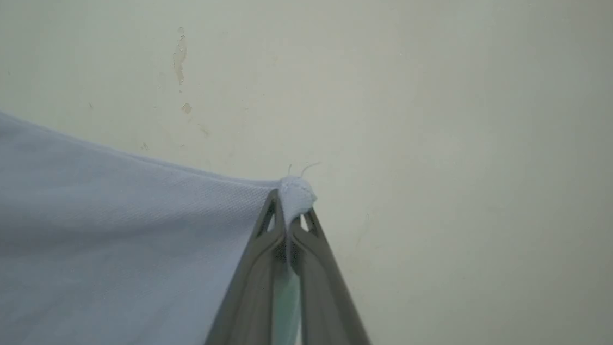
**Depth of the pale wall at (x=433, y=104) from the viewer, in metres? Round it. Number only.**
0.36

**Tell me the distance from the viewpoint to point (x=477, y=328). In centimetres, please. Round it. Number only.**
41

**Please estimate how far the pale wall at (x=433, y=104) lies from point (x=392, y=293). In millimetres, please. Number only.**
280

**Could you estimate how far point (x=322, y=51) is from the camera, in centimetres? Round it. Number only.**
38

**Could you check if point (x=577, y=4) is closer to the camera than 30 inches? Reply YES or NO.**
YES

